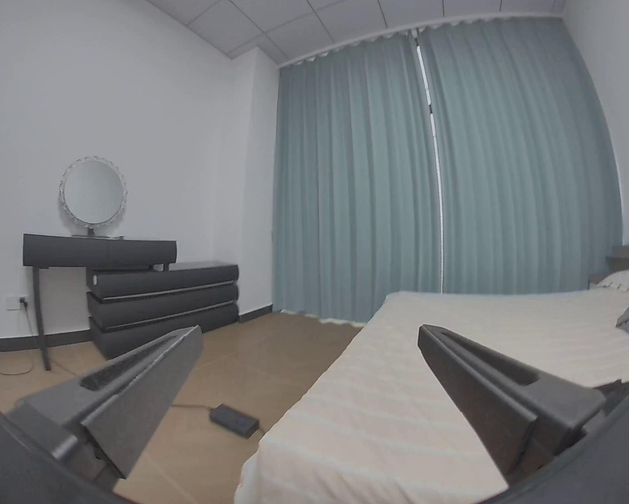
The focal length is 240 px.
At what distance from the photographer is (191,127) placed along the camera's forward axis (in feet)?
6.26

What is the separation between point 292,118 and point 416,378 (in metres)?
2.61

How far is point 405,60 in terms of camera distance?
5.753ft

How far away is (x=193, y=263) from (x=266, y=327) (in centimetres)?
87.8

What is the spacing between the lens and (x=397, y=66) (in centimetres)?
179.7

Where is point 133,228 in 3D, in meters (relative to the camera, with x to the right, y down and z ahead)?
(-1.422, -0.145, 1.561)

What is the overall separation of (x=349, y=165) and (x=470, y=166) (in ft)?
3.48

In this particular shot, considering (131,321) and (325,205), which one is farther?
(325,205)

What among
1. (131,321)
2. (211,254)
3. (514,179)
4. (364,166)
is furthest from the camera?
(211,254)

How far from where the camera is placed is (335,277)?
87.13 inches

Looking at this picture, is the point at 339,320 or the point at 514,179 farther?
the point at 339,320

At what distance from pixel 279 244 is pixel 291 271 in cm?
31.2

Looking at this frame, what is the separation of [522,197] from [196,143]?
2.91 metres

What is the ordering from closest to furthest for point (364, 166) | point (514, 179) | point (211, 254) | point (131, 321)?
point (131, 321) → point (514, 179) → point (364, 166) → point (211, 254)

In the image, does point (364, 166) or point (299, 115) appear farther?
point (299, 115)

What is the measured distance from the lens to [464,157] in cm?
161.7

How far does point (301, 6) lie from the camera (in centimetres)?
146.8

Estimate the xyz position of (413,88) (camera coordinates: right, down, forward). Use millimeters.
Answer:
(932, -1467, 1752)

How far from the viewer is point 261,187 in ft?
7.63

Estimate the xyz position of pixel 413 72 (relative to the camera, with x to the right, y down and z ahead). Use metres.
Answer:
(0.963, -1.647, 1.732)

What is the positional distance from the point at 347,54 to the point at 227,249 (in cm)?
246.4

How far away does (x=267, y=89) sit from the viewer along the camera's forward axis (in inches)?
89.40

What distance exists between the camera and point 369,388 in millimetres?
554
